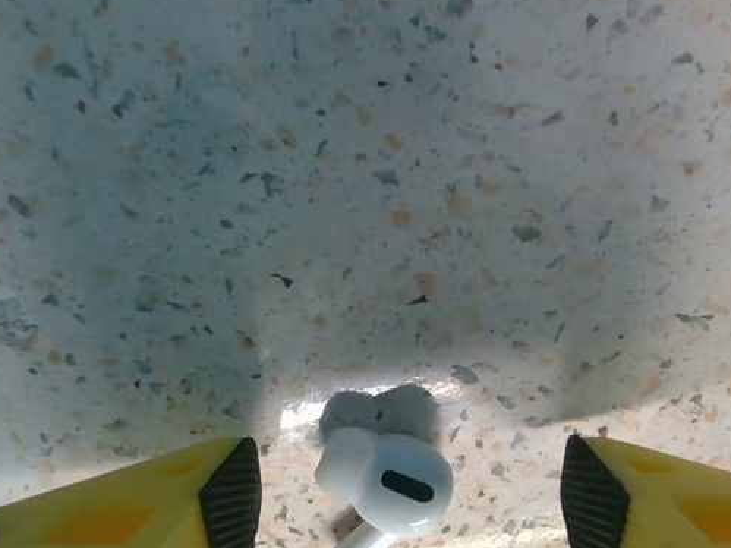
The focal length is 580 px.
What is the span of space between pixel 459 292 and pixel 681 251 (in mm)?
37

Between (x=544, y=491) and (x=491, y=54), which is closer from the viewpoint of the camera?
(x=491, y=54)

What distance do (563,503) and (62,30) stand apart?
10.2cm

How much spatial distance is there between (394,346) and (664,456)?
0.141 ft

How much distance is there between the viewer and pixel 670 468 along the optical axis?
0.075 m

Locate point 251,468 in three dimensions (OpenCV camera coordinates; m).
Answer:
(-0.018, 0.030, 0.092)

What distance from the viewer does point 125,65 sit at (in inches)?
3.10

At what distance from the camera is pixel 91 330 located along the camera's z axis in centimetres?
9.3

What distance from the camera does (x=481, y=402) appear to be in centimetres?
9.9

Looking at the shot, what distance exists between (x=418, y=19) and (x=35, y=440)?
9.2 centimetres

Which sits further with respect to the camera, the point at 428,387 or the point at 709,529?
the point at 428,387

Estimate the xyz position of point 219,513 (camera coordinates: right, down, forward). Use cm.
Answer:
(-1.9, 3.2, 7.8)

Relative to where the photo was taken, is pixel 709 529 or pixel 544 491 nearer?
pixel 709 529

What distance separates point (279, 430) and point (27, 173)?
56 millimetres

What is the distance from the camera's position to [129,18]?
0.076 metres

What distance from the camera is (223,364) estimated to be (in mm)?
96

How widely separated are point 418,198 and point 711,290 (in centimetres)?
5.2

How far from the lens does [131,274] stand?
0.090m

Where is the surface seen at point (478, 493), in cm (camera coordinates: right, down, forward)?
(2.1, 4.1, 10.6)

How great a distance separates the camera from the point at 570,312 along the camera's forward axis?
0.093 metres

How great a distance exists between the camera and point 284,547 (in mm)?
110
